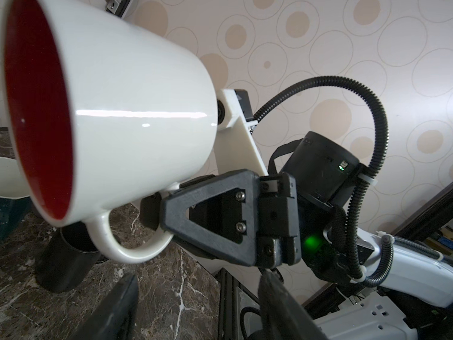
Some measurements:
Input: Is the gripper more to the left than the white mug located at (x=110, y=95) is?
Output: No
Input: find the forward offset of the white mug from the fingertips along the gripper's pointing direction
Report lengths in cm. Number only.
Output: 0.8
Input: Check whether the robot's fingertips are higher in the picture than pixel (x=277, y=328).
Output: Yes
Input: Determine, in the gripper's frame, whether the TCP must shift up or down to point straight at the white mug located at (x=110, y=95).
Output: up
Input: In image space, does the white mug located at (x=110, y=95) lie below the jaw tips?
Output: No
